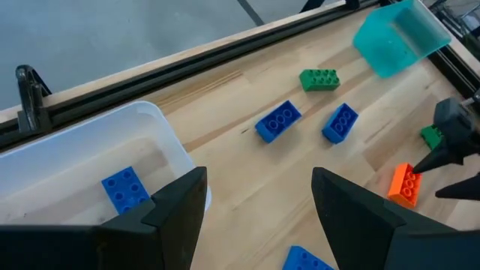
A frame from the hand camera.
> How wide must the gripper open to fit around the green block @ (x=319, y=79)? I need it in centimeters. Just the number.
3.4
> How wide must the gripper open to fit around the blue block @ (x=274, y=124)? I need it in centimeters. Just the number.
3.2
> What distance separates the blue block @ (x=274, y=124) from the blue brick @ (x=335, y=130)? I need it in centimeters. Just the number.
10.3
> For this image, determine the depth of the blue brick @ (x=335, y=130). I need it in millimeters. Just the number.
370
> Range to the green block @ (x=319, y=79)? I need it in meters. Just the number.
0.407
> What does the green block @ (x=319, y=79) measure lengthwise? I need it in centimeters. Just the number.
6.8
